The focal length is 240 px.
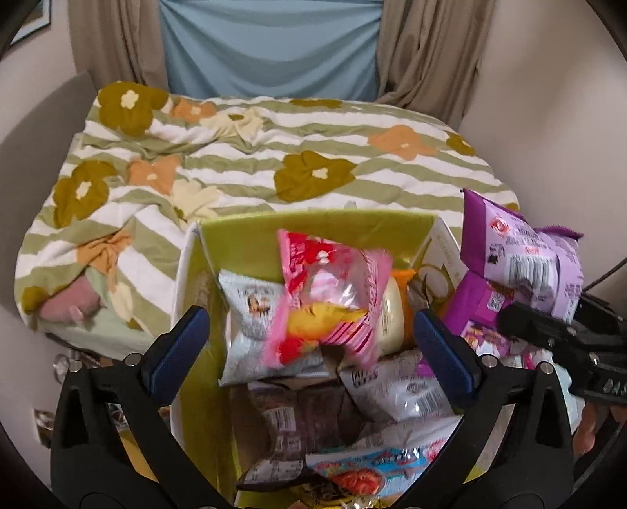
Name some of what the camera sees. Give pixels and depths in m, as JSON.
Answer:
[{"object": "blue cloth", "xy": [270, 47], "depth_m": 0.944}, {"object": "box", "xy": [243, 231], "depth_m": 0.207}, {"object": "green-striped flowered quilt", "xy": [274, 157], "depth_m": 0.720}]

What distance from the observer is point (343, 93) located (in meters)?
1.228

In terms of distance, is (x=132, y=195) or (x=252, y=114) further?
(x=252, y=114)

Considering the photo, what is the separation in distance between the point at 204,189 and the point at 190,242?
19.31 inches

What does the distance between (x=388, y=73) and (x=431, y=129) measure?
0.394 m

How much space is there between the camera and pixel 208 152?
2.360ft

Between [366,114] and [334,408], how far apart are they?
3.244ft

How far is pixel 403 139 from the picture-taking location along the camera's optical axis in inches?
33.10

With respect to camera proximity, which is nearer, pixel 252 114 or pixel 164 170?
pixel 164 170

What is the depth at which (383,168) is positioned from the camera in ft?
2.329

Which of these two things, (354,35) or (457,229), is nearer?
(457,229)

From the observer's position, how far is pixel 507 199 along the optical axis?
700 mm

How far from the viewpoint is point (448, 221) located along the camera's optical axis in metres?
0.648

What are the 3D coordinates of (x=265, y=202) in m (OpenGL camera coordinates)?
(-0.114, 0.092, -0.587)

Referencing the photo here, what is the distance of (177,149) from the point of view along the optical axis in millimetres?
703

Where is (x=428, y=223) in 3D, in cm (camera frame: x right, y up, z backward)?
(12.5, 1.8, -23.7)

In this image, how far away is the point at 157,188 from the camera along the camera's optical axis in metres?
0.605

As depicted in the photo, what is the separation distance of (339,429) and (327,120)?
0.934m
